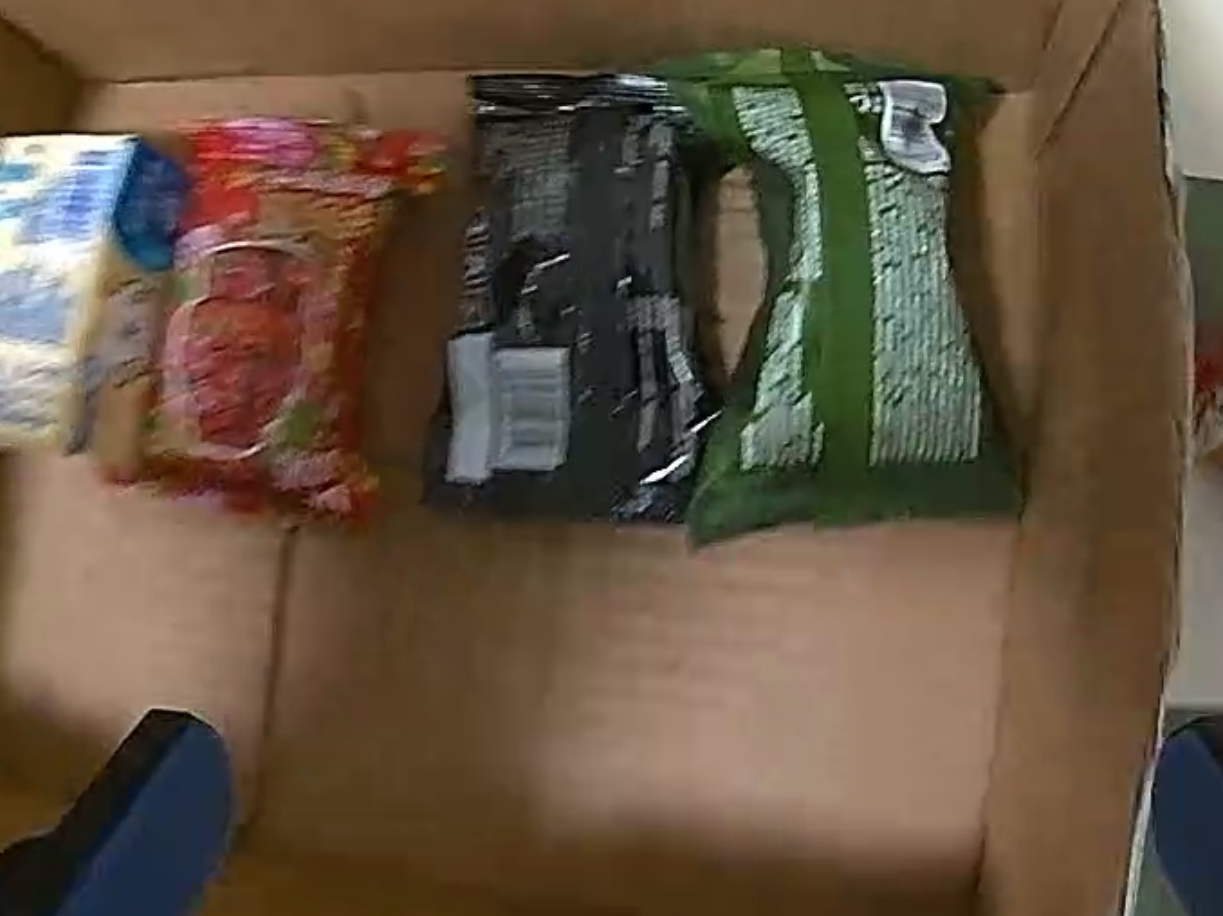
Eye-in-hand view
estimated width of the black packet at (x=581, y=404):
6.0 cm
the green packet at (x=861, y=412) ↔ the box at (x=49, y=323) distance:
21.1 cm
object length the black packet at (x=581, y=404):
11.6 cm
